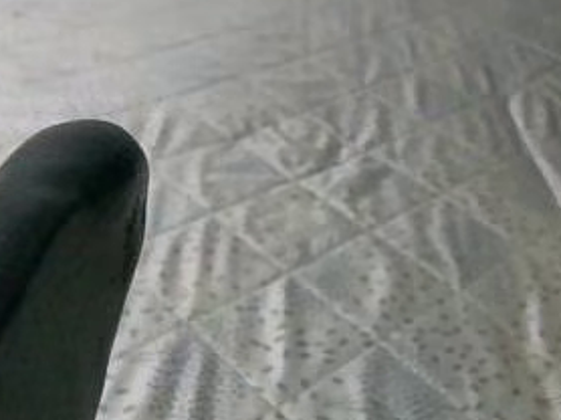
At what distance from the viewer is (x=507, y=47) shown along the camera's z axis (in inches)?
38.84

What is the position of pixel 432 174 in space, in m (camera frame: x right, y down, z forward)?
(0.144, -0.034, 0.767)

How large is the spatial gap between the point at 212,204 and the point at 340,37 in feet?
1.167

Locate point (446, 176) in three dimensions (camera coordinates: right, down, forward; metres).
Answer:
(0.158, -0.032, 0.768)

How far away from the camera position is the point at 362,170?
76.5 centimetres

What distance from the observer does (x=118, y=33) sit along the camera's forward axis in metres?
0.940

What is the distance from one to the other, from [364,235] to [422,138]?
16.9 cm

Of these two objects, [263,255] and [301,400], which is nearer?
[301,400]

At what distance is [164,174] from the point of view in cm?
73.8

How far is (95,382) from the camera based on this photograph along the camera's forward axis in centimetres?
9.3

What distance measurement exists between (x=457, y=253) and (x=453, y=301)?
5.9 centimetres

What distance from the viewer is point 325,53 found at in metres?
0.940

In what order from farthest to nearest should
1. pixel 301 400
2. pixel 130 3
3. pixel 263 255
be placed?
1. pixel 130 3
2. pixel 263 255
3. pixel 301 400

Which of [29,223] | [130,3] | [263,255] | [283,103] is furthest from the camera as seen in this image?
[130,3]

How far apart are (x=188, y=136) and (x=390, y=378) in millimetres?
327

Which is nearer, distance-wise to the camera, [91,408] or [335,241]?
[91,408]

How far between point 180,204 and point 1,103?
233mm

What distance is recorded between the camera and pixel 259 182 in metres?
0.739

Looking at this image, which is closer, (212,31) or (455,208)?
(455,208)

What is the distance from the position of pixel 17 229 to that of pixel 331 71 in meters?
0.849

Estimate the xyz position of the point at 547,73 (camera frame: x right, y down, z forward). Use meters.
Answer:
(0.315, -0.160, 0.937)

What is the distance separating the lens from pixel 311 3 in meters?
1.041

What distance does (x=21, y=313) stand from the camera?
0.070m
